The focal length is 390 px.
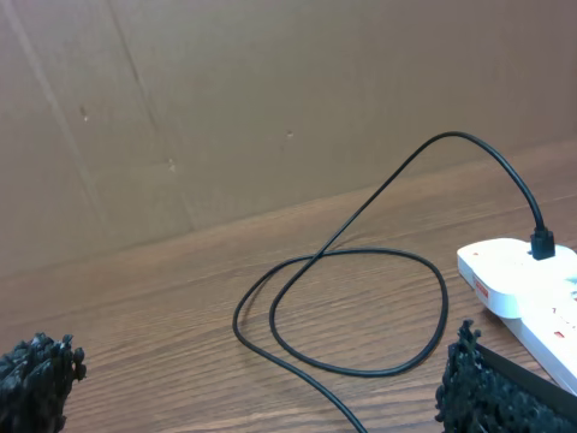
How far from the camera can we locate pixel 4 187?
1.982 feet

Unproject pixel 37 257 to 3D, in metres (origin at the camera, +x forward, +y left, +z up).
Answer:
(0.659, 0.445, -0.074)

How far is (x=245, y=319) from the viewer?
40.9 cm

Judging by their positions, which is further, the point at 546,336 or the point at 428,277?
the point at 428,277

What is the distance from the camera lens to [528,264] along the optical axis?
326mm

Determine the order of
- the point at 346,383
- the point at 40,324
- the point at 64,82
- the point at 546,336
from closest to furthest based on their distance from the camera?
the point at 546,336 → the point at 346,383 → the point at 40,324 → the point at 64,82

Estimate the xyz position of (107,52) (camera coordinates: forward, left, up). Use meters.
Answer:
(0.535, 0.258, 0.234)

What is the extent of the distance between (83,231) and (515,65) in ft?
2.350

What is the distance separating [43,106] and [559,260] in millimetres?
659

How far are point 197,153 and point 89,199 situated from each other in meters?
0.200

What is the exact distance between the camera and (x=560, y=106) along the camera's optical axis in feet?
1.971

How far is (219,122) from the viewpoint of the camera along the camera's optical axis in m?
0.582

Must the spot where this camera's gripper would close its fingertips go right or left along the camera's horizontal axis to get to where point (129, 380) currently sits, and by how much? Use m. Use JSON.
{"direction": "left", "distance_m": 0.147}

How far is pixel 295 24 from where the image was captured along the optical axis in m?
0.534

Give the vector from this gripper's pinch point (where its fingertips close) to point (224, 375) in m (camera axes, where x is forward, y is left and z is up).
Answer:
(0.250, 0.051, -0.107)

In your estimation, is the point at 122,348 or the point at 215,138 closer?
the point at 122,348

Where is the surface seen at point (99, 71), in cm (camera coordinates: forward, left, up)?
(54.4, 27.5, 21.0)

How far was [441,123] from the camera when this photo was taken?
0.601m

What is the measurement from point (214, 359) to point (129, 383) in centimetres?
8.7

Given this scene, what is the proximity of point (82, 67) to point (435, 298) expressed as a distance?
1.803 ft

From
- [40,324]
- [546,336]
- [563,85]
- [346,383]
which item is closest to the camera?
[546,336]

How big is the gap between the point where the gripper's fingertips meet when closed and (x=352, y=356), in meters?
0.257

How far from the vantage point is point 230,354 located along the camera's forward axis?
368 mm

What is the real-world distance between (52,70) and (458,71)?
586 mm

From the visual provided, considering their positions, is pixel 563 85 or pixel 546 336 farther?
pixel 563 85

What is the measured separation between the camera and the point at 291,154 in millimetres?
607

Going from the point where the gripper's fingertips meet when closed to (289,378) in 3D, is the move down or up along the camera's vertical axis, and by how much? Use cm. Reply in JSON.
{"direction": "down", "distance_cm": 10.0}
